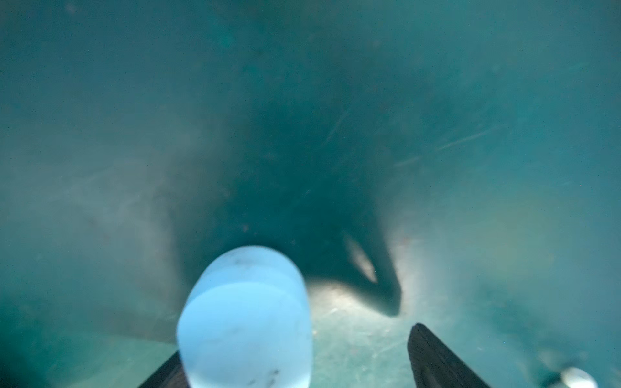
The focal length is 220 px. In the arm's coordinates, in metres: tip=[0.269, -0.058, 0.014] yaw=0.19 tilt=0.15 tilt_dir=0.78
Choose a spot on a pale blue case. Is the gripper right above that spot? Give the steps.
Pale blue case: at (245, 319)
Where the gripper would land: (305, 329)
Gap right in the picture ~ -0.018 m
Gap up in the picture ~ 0.037 m
Picture right, in the arm's axes = (cos(yaw), sin(yaw)) = (cos(0.19), sin(0.19)) = (0.982, 0.189)
Picture up, in the arm's axes = (-sin(yaw), cos(yaw)) = (-0.189, 0.982)
Move = gap right * picture right + gap up * picture up = -0.018 * (0.982, 0.189) + 0.037 * (-0.189, 0.982) = (-0.025, 0.033) m
Target = tip + move = (0.269, -0.058) + (-0.025, 0.033) = (0.244, -0.025) m
Distance to move = sqrt((-0.025)**2 + 0.033**2) = 0.041 m
Lined up (within 0.02 m)? 0.041 >= 0.02, so no
